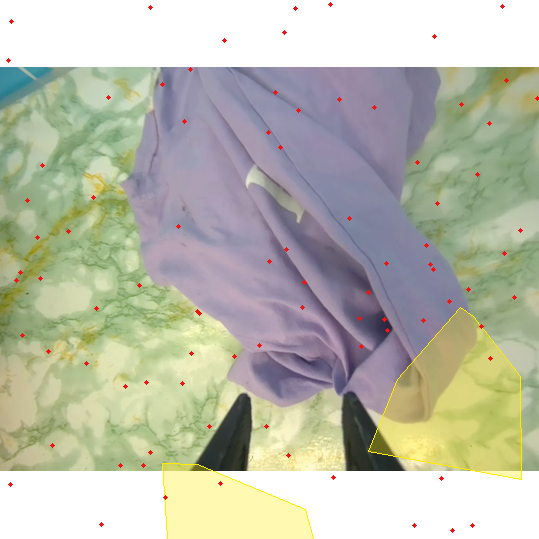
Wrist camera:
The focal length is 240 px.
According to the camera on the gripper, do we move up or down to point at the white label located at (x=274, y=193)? up
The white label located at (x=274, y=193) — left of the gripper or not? yes
